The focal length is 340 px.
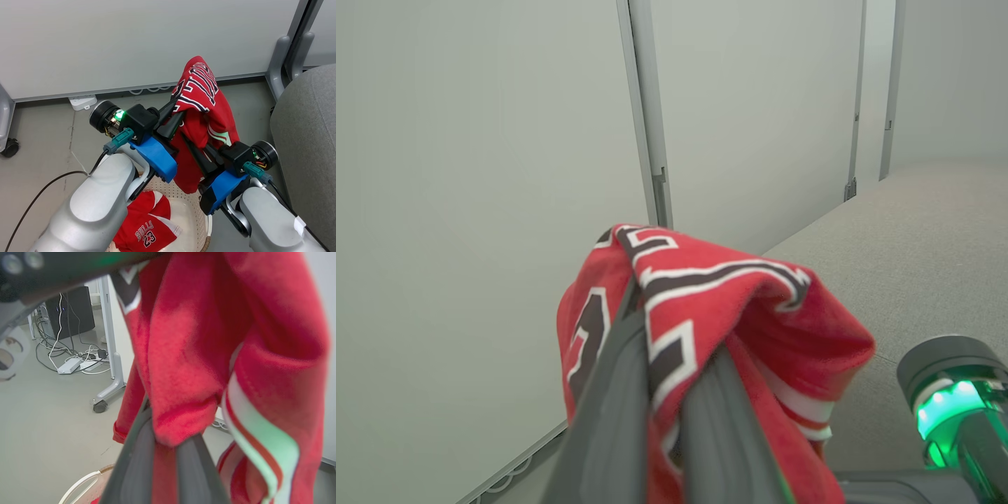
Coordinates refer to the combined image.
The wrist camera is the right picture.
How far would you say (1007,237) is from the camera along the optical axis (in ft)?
1.744

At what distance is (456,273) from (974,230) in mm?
824

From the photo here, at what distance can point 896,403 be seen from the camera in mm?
379

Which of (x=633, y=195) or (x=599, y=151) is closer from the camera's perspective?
(x=599, y=151)

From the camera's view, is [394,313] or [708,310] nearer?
[708,310]

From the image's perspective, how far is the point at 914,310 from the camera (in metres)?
0.426

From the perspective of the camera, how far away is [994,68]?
1024 millimetres

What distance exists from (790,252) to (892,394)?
288 mm

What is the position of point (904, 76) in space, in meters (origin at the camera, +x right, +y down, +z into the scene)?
(0.848, -0.638, 1.213)

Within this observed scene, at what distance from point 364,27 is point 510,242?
31.0 centimetres

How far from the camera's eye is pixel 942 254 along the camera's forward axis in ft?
1.691

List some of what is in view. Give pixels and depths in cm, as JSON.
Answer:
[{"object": "seat", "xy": [959, 245], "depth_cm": 52.9}, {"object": "fabric", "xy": [715, 300], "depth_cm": 6.6}]

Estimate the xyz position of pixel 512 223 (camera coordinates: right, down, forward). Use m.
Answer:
(-0.248, -0.045, 0.529)

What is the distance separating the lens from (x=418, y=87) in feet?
1.340

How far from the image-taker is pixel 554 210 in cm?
57.3

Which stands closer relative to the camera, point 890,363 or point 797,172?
point 890,363

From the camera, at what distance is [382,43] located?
373 mm

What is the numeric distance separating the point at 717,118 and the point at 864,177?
3.231 feet
